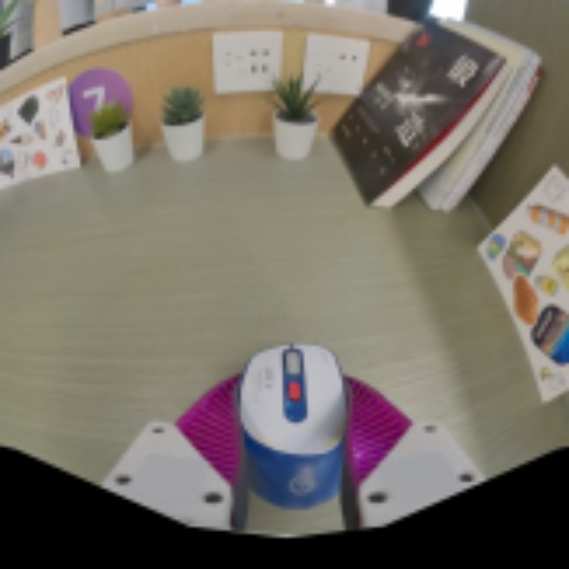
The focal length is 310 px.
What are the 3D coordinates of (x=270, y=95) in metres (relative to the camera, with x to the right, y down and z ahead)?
(-0.020, -0.257, 0.361)

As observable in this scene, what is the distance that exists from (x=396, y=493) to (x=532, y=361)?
0.284 m

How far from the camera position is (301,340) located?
244 mm

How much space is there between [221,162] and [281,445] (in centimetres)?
35.3

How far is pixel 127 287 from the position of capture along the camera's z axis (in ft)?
0.847

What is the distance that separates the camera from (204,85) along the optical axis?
33.3 centimetres

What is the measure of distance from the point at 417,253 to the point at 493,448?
22.0 cm

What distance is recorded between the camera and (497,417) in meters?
0.204

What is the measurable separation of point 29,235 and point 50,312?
5.60 inches

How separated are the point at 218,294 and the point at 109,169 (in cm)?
26.2

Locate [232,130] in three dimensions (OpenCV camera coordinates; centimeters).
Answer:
(-7.7, -22.3, 40.2)

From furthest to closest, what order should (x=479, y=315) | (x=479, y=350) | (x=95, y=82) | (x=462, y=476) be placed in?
(x=95, y=82)
(x=479, y=315)
(x=479, y=350)
(x=462, y=476)

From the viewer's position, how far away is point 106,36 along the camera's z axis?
0.234 meters

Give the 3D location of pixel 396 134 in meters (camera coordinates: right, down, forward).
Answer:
(0.130, -0.172, 0.306)

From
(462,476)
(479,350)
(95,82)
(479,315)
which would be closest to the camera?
(462,476)

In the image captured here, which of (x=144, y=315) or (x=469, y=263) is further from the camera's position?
(x=469, y=263)

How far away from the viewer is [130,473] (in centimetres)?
7.0

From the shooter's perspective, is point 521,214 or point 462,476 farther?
point 521,214

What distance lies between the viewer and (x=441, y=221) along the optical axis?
1.108 ft

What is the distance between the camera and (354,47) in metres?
0.307

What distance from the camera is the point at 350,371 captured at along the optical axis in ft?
0.757

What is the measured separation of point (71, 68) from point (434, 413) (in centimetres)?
57.6

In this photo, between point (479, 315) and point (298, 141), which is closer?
point (479, 315)
